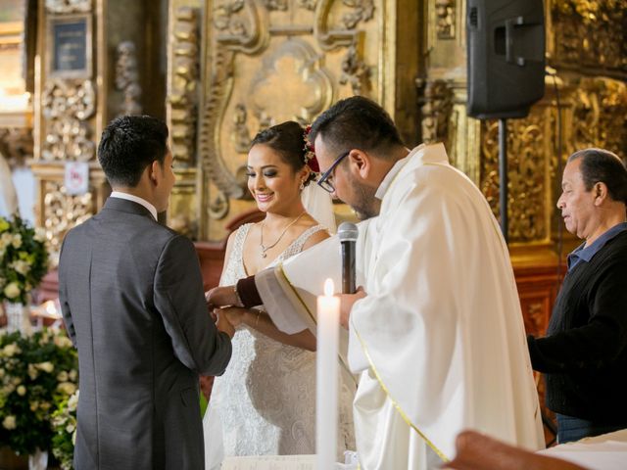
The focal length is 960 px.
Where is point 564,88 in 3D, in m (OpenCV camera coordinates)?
(1.66, -0.97, 6.36)

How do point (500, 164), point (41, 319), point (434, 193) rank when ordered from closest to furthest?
point (434, 193), point (500, 164), point (41, 319)

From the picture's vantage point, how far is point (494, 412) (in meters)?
2.32

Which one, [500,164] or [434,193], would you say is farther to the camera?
[500,164]

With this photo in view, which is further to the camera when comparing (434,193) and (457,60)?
(457,60)

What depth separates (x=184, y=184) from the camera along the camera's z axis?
6.61 metres

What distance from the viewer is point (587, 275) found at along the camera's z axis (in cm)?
308

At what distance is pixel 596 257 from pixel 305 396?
1.12 m

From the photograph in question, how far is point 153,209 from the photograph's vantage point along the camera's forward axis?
9.30ft

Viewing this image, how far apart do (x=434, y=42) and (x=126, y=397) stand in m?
3.92

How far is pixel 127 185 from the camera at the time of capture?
2.78 m

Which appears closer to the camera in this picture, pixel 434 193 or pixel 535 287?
pixel 434 193

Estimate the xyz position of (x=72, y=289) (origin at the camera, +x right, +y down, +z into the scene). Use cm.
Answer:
(-71, 16, 284)

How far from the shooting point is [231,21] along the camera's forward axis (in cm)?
638

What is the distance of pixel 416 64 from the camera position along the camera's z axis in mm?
6102

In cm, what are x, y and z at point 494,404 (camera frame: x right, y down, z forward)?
(44, 41, 231)

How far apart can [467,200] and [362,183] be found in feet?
1.03

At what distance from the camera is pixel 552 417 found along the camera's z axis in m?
6.06

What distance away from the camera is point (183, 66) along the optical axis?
6.48 metres

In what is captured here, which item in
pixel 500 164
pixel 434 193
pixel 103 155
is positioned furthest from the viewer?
pixel 500 164

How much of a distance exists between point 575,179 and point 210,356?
137cm

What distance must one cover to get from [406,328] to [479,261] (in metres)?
0.25

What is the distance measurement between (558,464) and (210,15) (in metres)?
5.39
